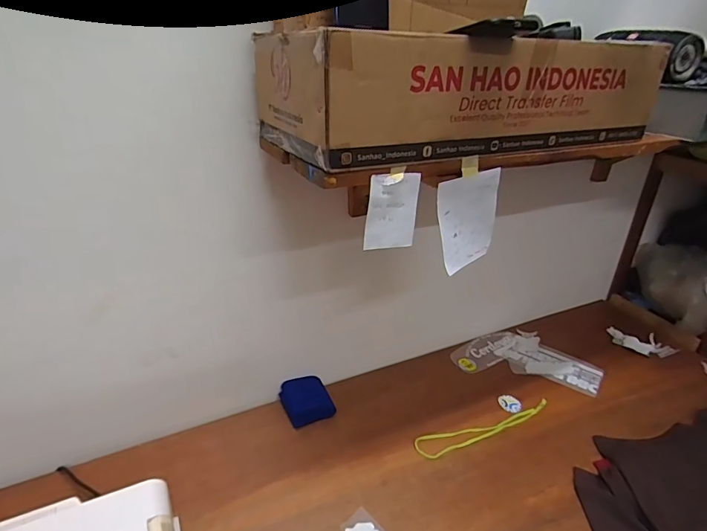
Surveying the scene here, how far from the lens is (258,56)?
666mm

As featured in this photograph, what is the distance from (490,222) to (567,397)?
0.693 metres

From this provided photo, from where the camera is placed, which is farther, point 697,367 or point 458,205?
point 697,367

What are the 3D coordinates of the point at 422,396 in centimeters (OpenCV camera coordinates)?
(17.6, 33.4, 110.2)

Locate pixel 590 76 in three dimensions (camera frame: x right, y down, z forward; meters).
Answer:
(0.360, -0.287, 0.653)

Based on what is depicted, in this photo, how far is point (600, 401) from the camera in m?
1.110

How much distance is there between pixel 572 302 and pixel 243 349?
1183mm

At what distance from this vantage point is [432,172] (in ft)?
1.968

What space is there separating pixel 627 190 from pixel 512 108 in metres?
0.909

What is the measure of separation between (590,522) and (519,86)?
0.814 m

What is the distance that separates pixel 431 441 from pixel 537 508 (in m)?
0.237

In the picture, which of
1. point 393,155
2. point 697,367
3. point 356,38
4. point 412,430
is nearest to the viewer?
point 356,38

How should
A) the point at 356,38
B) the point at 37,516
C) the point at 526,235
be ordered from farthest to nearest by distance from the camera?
1. the point at 526,235
2. the point at 37,516
3. the point at 356,38

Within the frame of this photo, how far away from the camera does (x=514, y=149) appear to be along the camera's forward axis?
64.2 centimetres

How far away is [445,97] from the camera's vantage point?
55.2cm

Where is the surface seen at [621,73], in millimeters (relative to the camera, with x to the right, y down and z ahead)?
(419, -299, 673)

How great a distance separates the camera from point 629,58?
2.191 ft

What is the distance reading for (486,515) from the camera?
0.838m

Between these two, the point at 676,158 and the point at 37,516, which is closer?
the point at 37,516

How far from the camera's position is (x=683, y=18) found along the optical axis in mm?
1027

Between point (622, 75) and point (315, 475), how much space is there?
91.9cm

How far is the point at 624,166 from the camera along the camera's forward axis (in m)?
1.203

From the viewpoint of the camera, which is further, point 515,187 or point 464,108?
point 515,187
